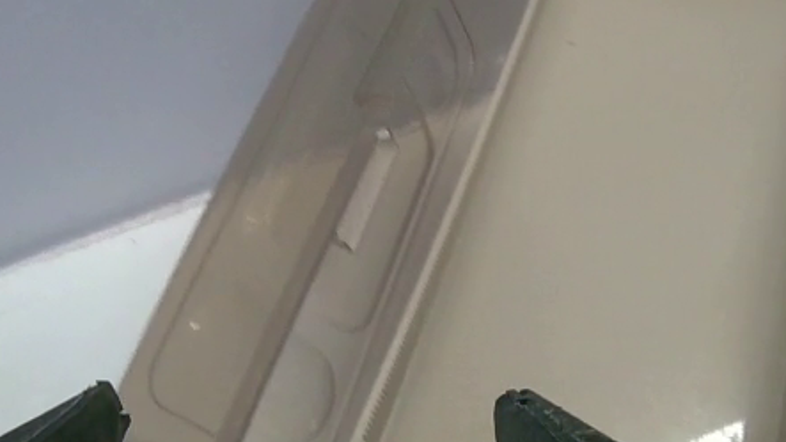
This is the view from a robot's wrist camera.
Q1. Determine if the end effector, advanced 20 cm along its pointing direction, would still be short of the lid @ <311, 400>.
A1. no

